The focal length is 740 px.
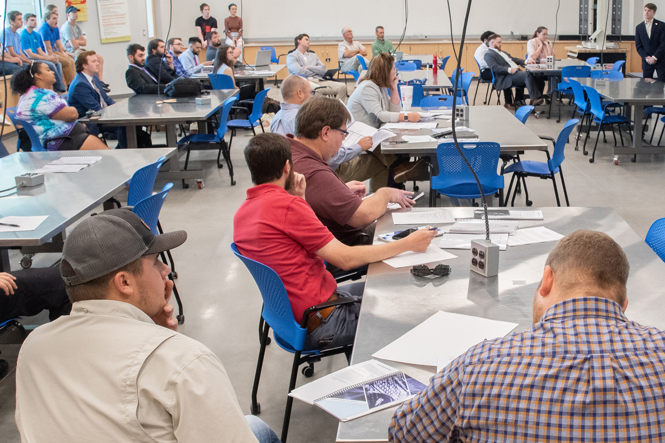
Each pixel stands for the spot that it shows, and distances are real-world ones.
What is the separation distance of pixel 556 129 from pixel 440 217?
6.76 m

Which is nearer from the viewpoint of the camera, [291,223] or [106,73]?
[291,223]

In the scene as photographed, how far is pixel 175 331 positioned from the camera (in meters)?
1.70

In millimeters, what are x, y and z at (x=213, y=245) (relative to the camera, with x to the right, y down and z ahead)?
(-878, 172, 5664)

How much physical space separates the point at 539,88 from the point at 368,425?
1040 centimetres

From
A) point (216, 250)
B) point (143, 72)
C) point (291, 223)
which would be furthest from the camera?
point (143, 72)

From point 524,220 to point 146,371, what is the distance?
220 centimetres

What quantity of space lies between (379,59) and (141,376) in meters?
4.97

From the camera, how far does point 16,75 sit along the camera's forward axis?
21.0ft

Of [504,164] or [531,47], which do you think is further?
[531,47]

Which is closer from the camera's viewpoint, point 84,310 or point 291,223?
point 84,310

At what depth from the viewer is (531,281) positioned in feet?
8.55

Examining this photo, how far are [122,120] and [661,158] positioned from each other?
18.6 ft

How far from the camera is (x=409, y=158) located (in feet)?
18.1

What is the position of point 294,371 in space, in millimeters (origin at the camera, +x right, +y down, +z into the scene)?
(-138, 573, 2904)

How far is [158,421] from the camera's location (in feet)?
5.01

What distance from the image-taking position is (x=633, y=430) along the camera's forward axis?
4.23 feet

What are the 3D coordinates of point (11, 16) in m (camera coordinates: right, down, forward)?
(-4.76, -3.08, 11.51)

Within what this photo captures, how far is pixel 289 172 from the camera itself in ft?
9.69

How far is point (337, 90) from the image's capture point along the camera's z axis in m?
9.09

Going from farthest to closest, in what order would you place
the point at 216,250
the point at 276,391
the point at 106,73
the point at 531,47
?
the point at 106,73
the point at 531,47
the point at 216,250
the point at 276,391

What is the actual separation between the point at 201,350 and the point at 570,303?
77 cm

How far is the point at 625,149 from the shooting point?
7.73 metres
